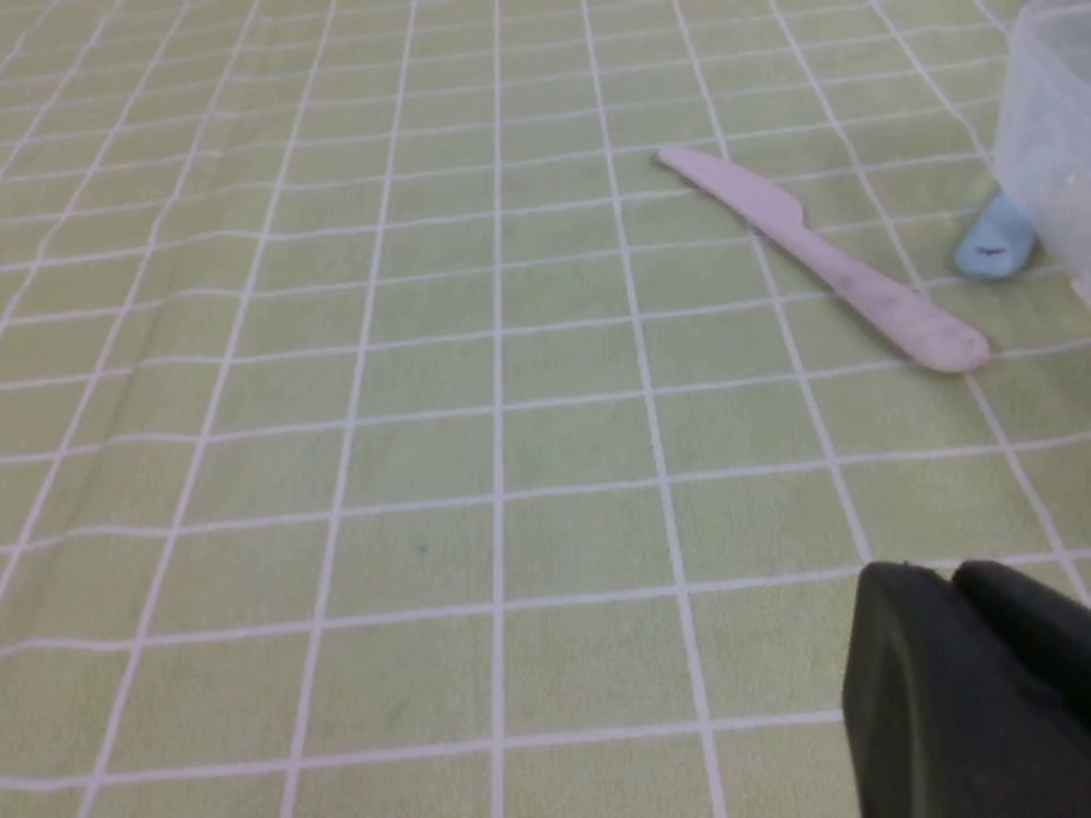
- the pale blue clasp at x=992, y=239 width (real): 0.9 inches
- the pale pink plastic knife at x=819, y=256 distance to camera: 14.6 inches
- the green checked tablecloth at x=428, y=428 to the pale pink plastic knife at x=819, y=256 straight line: 6.0 inches
